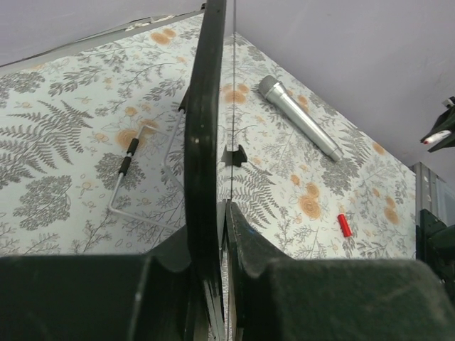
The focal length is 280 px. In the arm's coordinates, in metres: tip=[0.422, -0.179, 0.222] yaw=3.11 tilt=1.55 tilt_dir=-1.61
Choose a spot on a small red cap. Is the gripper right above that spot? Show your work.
Small red cap: at (345, 227)
Spot straight below the gripper: (146, 298)
Offset right in the picture ~ 0.317 m
Offset up in the picture ~ 0.149 m
Picture right, in the arm's axes = (cos(yaw), sin(yaw)) = (cos(3.11), sin(3.11)) = (-1.000, 0.032)
Picture up, in the arm's axes = (-sin(yaw), cos(yaw)) = (-0.032, -1.000)
Move = offset right * picture right + offset up * picture up = 0.317 * (-1.000, 0.032) + 0.149 * (-0.032, -1.000) = (-0.322, -0.139) m
New position = tip + move = (0.422, -0.179) + (-0.322, -0.139) = (0.100, -0.318) m
Length of the move = sqrt((-0.322)**2 + (-0.139)**2) = 0.351 m
Lined up (within 0.02 m)? 0.351 >= 0.02, so no
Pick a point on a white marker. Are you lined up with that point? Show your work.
White marker: at (441, 135)
Spot straight below the gripper: (146, 298)
Offset right in the picture ~ 0.320 m
Offset up in the picture ~ 0.193 m
Picture right, in the arm's axes = (cos(yaw), sin(yaw)) = (cos(3.11), sin(3.11)) = (-1.000, 0.032)
Picture up, in the arm's axes = (-sin(yaw), cos(yaw)) = (-0.032, -1.000)
Move = offset right * picture right + offset up * picture up = 0.320 * (-1.000, 0.032) + 0.193 * (-0.032, -1.000) = (-0.326, -0.183) m
New position = tip + move = (0.422, -0.179) + (-0.326, -0.183) = (0.096, -0.362) m
Length of the move = sqrt((-0.326)**2 + (-0.183)**2) = 0.374 m
Lined up (within 0.02 m)? 0.374 >= 0.02, so no
